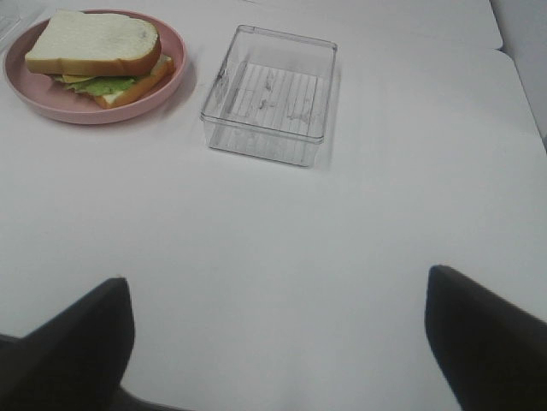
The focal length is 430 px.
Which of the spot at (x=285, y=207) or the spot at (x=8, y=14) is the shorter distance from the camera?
spot at (x=285, y=207)
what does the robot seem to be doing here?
it looks like it's making or handling a sandwich, maybe moving food between the clear container and the plate.
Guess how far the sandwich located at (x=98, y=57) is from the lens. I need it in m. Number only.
0.470
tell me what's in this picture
a white table with a sandwich on a pink plate and a clear plastic container next to it, with two dark gripper fingers at the bottom edges.
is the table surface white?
yes, it's white
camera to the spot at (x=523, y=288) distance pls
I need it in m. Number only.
0.405
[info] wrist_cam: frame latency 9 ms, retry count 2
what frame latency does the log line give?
9 ms
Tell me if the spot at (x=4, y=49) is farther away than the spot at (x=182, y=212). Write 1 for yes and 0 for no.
1
